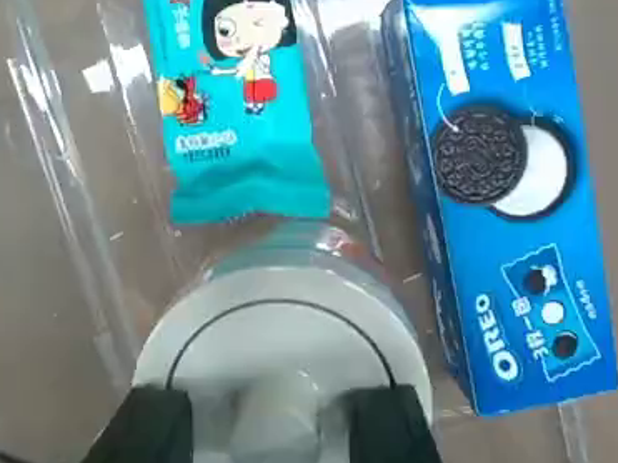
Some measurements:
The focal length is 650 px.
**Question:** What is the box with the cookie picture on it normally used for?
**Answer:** It is used for packaging and storing cookies.

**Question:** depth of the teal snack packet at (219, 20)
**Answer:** 19.5 centimetres.

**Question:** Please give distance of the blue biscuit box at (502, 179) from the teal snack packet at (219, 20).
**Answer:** 12.3 centimetres.

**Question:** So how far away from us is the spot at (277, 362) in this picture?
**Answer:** 16.1 centimetres.

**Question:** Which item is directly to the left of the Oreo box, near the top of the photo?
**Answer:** The snack packet with a cartoon character

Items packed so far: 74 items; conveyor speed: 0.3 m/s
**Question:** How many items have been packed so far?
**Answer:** So far, 74 items have been packed.

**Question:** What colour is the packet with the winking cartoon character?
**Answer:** The packet is teal.

